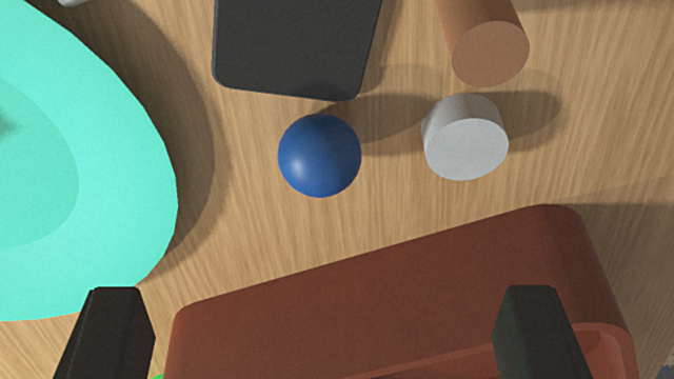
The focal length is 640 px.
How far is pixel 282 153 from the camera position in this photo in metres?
0.31

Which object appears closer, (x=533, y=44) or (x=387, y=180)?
(x=533, y=44)

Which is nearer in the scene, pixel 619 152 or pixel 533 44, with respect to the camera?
pixel 533 44

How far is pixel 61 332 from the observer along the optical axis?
468mm

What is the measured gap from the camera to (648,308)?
46.8 centimetres

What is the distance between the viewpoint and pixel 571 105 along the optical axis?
334 millimetres

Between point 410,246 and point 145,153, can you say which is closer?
point 145,153

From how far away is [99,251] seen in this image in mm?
388

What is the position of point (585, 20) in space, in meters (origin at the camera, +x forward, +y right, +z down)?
(0.299, 0.116, -0.079)

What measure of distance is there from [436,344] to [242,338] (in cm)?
12.8

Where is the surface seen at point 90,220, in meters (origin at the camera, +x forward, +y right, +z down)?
(0.375, -0.144, 0.018)

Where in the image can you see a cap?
(463,137)

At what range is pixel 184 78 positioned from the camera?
1.035 feet

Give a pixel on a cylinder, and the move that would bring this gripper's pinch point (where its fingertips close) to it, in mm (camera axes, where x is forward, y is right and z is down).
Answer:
[483,40], offset (103, 58, -83)

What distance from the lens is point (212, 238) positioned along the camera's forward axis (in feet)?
1.31

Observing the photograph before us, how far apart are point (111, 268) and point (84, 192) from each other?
0.192 feet

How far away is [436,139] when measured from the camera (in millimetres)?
320

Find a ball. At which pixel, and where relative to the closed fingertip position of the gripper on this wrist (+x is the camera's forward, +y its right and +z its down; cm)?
(319, 155), offset (16.6, -0.5, -4.3)

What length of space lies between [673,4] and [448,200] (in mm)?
154

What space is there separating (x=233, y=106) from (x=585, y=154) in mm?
196
